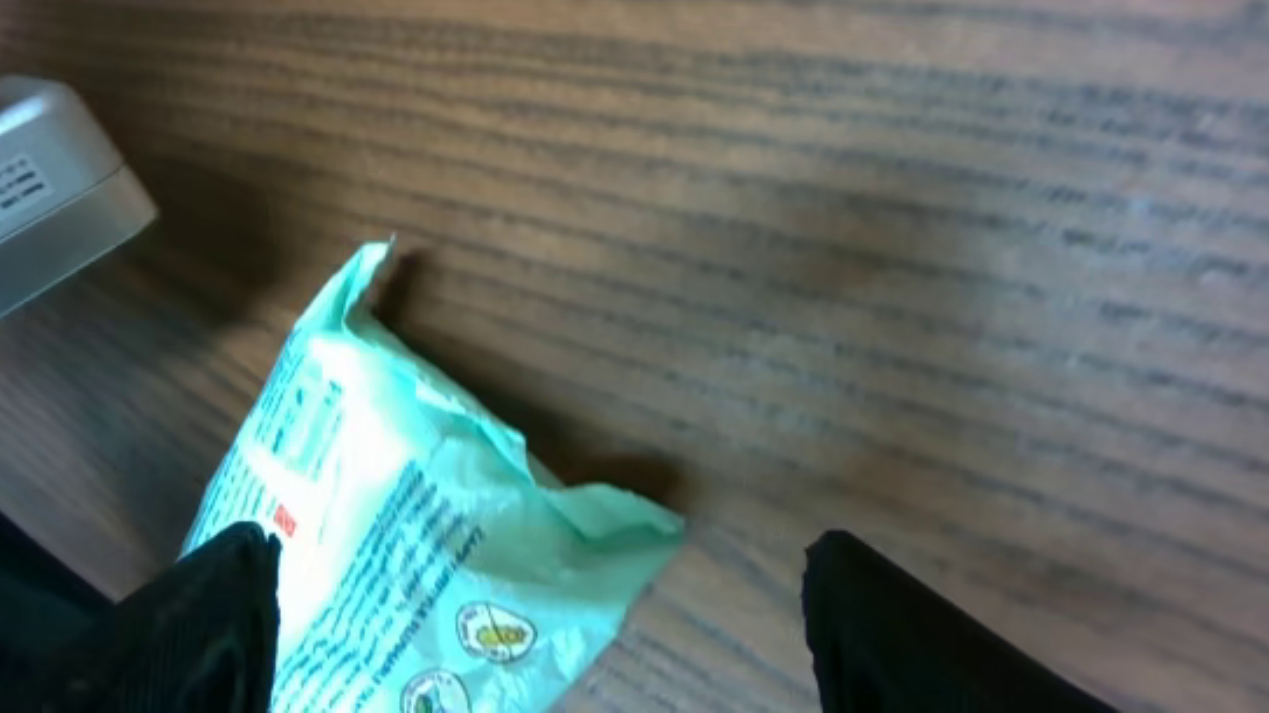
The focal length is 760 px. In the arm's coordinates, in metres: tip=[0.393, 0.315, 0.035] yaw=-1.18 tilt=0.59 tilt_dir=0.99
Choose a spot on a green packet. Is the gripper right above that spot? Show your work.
Green packet: pixel (468, 571)
Where the gripper would land: (616, 518)
Offset right in the picture ≈ -0.021 m
Offset up in the picture ≈ -0.009 m
Picture right, in the arm's axes = (cos(yaw), sin(yaw)) = (cos(-1.18), sin(-1.18)) = (0.381, -0.925)
Picture up, in the arm's axes = (-sin(yaw), cos(yaw)) = (0.925, 0.381)
Move = offset right · picture right + offset up · picture up = -0.021 · (0.381, -0.925) + (-0.009) · (0.925, 0.381) = (-0.016, 0.016) m
Target = tip + move = (0.393, 0.315) + (-0.016, 0.016) = (0.377, 0.331) m
Distance to move = √((-0.016)² + 0.016²) = 0.023 m
Lined up (within 0.02 m)? 0.023 ≥ 0.02, so no
